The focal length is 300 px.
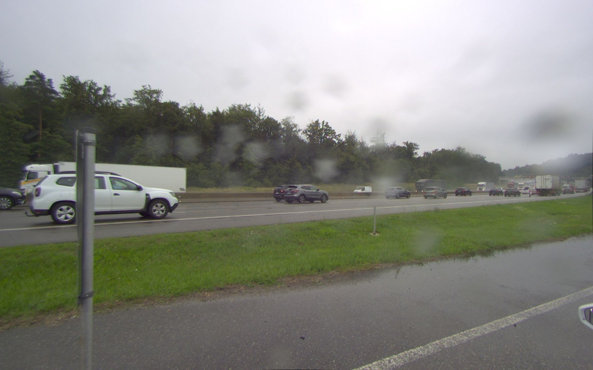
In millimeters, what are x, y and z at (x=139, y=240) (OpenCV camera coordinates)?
(-3408, 1088, 6520)

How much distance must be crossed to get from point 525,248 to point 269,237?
724cm

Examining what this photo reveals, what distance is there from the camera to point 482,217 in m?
14.0

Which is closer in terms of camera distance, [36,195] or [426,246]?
[426,246]

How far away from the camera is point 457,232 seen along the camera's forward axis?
9318 millimetres

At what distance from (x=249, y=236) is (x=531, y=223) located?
11.2 meters

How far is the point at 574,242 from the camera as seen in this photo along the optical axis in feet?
23.9

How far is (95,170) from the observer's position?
113 ft

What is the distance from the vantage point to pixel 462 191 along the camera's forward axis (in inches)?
2355

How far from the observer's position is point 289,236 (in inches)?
318

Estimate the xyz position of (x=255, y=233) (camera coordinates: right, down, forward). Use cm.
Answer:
(-113, 116, 791)

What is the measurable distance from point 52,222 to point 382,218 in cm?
1091

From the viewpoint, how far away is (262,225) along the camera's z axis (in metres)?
8.61

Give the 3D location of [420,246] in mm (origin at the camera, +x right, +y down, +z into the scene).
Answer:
(2828, 1335, 7085)

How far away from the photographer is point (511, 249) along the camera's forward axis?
8196 mm

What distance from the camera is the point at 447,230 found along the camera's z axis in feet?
32.4

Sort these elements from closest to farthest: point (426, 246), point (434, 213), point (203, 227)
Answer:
1. point (426, 246)
2. point (203, 227)
3. point (434, 213)

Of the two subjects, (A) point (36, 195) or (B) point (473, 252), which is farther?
(A) point (36, 195)

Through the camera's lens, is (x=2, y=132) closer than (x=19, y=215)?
No

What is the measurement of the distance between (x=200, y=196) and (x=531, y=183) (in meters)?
61.9

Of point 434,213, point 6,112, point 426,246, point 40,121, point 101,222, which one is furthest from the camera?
point 40,121

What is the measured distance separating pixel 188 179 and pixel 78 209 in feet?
138

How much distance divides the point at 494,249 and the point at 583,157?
2836 mm
